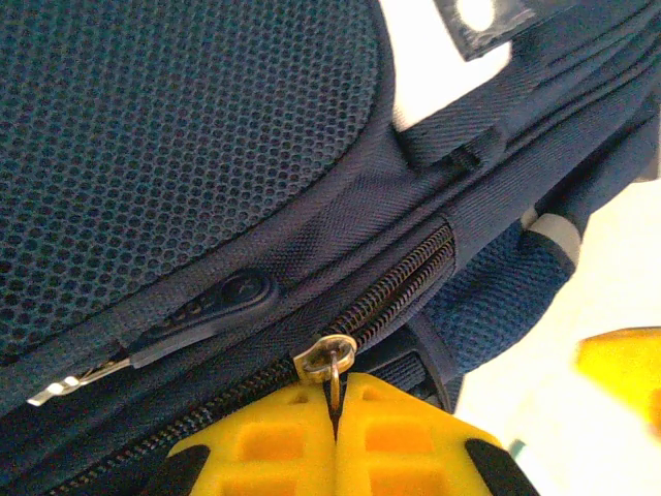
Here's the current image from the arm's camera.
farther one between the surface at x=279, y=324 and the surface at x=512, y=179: the surface at x=512, y=179
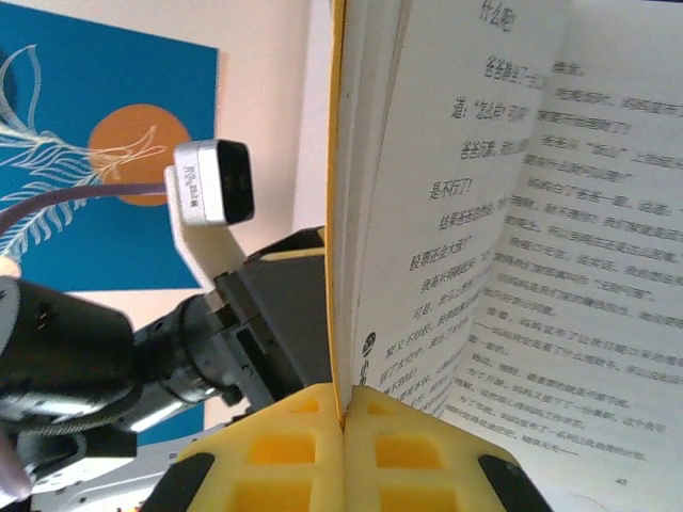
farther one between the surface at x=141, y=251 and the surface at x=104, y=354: the surface at x=141, y=251
